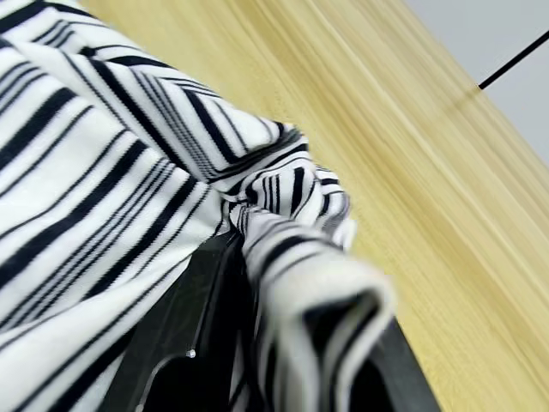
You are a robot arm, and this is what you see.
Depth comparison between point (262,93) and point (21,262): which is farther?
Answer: point (262,93)
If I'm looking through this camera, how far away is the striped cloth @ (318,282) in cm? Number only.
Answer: 5.7
